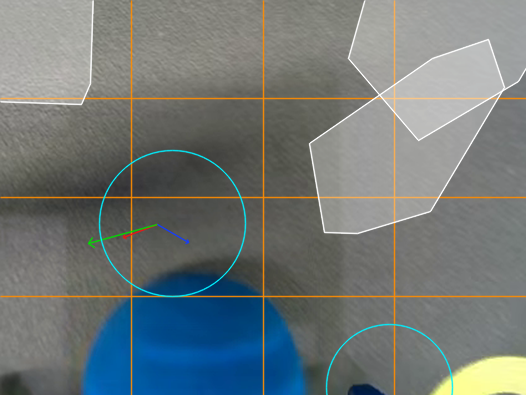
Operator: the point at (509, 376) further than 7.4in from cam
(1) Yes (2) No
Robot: (2)
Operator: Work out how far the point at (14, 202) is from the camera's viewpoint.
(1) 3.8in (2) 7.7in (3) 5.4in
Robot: (1)
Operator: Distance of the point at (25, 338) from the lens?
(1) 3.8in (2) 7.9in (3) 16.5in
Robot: (1)
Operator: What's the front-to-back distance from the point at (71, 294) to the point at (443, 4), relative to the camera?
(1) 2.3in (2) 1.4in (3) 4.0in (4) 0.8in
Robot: (4)
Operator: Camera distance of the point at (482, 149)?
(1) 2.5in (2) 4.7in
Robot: (2)
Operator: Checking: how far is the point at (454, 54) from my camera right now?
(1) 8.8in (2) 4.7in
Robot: (2)
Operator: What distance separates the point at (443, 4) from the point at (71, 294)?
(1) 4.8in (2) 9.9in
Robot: (1)
